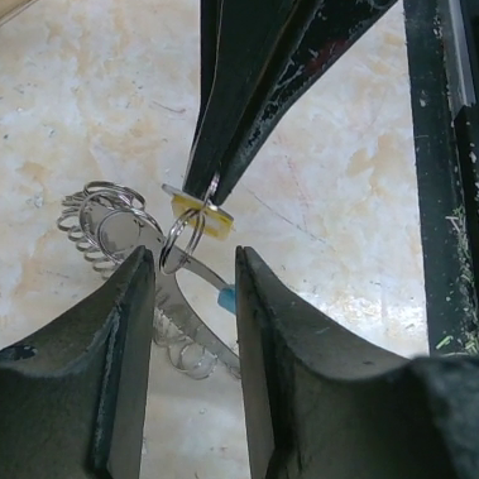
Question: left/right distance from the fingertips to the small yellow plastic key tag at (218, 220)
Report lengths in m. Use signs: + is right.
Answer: 0.007

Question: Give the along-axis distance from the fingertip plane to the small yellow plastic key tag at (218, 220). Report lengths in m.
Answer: 0.013

